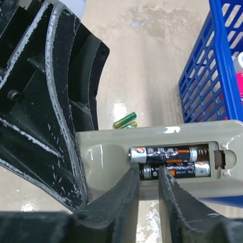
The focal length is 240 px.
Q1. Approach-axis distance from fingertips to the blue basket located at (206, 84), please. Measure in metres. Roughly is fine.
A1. ~0.20 m

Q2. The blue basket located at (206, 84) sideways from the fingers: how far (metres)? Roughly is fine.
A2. Right 0.08 m

